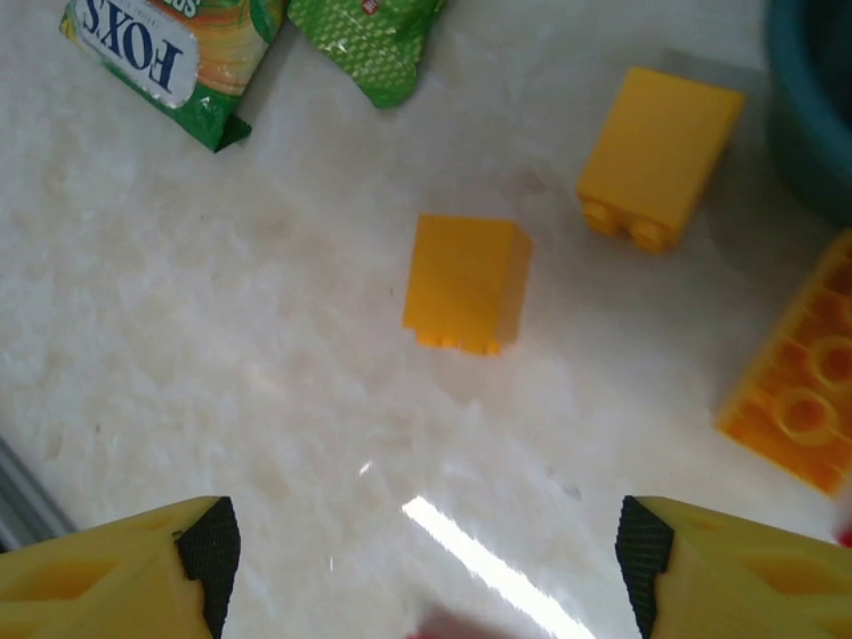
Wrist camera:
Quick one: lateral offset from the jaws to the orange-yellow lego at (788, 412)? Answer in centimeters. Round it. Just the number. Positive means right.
10
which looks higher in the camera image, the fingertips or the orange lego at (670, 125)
the orange lego at (670, 125)
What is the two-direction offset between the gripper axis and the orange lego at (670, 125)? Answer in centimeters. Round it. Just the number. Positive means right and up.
(7, 6)
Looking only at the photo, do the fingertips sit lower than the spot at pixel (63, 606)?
no
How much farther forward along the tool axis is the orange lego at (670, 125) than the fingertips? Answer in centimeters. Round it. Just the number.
8
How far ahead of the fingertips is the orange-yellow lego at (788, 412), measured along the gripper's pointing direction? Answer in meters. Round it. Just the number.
0.05
